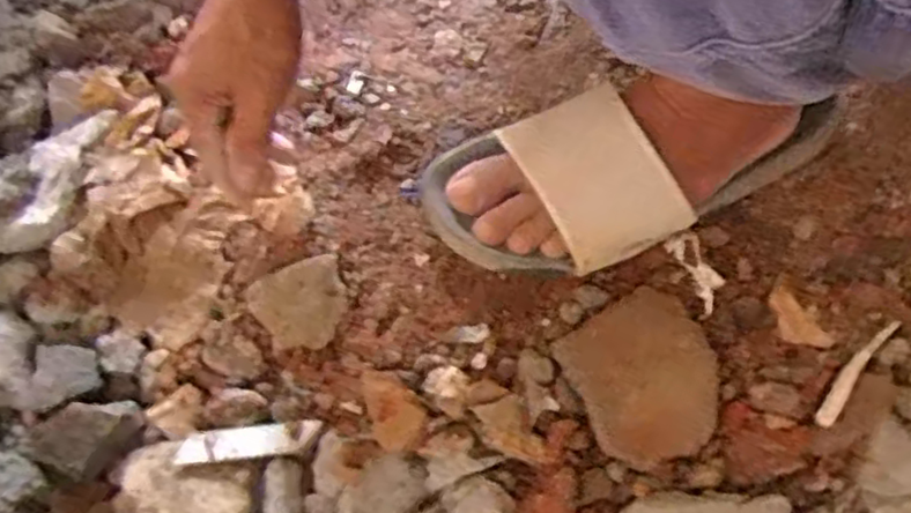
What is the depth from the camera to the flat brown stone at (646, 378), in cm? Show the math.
Edge pixels: (611, 304), (690, 456)
Actual size across the view ≈ 10.0 cm
Size in pixels = √((690 − 611)² + (456 − 304)²) = 171 px
Focal length ≈ 770 px
Depth = focal length × actual size / size in pixels = 770 × 10.0 / 171 = 45.0 cm
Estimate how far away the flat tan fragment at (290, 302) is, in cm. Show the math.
Edge pixels: (243, 298), (347, 298)
Actual size across the view ≈ 6.5 cm
Size in pixels = 347 − 243 = 104 px
Depth = focal length × actual size / size in pixels = 770 × 6.5 / 104 = 48.1 cm
